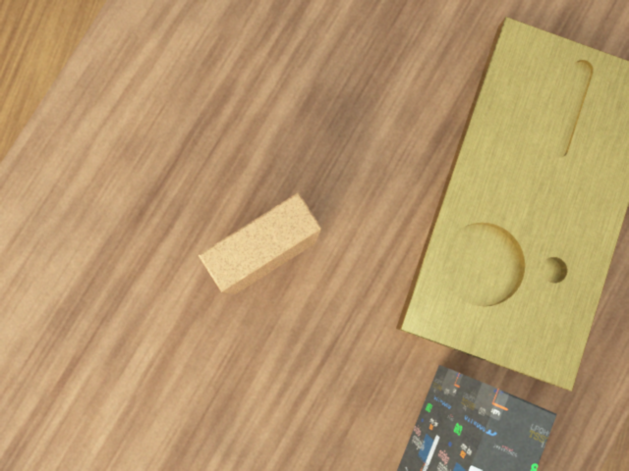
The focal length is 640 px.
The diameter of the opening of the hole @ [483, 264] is 48 mm.
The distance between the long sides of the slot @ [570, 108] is 12 mm.
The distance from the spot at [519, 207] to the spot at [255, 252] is 164 mm.
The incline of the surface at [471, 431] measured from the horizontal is 90 degrees.
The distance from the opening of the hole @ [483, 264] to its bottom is 8 mm.
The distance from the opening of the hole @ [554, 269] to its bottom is 8 mm.
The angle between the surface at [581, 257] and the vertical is 90 degrees.
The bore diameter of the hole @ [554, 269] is 15 mm.
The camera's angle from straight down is 6 degrees.
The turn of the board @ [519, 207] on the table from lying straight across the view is 70 degrees.
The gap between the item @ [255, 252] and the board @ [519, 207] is 61 mm.
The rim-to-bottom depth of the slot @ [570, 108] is 3 mm.
